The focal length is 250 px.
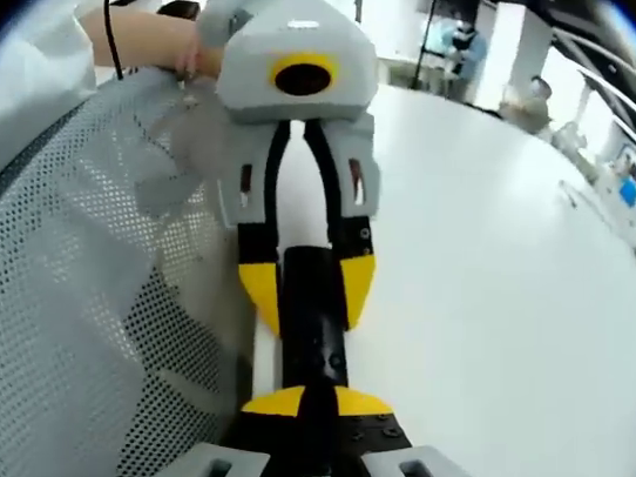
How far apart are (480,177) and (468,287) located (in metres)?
0.22

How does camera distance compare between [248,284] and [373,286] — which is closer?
[248,284]

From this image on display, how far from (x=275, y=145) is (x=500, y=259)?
23.5 cm

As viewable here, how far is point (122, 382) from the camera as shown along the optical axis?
0.302 feet

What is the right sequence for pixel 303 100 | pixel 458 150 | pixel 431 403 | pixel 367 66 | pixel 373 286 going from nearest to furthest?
pixel 367 66
pixel 303 100
pixel 431 403
pixel 373 286
pixel 458 150

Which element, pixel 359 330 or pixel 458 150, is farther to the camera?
pixel 458 150

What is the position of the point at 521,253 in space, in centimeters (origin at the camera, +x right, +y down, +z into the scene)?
(23.5, 0.9, 21.5)

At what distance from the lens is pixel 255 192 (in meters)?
0.13

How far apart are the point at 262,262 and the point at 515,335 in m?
0.21

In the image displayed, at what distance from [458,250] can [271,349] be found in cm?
18.5

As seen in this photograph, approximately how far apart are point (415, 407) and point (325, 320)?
3.28 inches

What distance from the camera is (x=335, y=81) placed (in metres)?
0.09

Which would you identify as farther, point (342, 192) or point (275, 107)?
point (342, 192)

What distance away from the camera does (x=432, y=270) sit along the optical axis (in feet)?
0.63

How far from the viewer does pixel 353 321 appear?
5.68 inches

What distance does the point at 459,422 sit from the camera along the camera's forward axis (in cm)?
11.0

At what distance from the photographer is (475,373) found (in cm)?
13.3

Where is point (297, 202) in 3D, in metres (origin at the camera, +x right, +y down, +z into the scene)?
(-0.019, -0.034, 0.234)

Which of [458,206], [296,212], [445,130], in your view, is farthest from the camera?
[445,130]

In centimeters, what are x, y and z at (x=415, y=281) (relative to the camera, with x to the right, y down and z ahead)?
(7.8, 3.3, 18.4)

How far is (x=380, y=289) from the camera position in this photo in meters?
0.18

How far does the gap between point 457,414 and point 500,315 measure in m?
0.10

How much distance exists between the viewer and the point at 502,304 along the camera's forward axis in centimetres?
17.0
